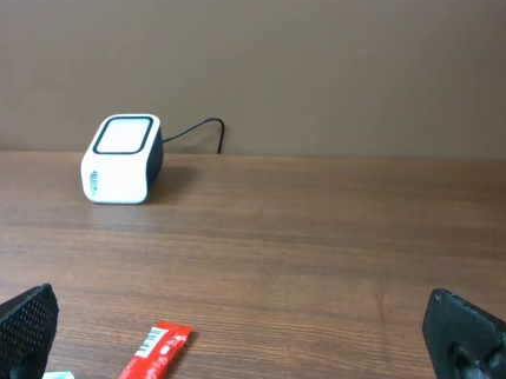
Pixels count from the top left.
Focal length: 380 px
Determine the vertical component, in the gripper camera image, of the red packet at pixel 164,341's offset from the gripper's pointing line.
7.0 inches down

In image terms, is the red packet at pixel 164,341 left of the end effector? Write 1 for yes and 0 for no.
1

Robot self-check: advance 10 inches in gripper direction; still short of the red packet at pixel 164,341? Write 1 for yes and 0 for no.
0

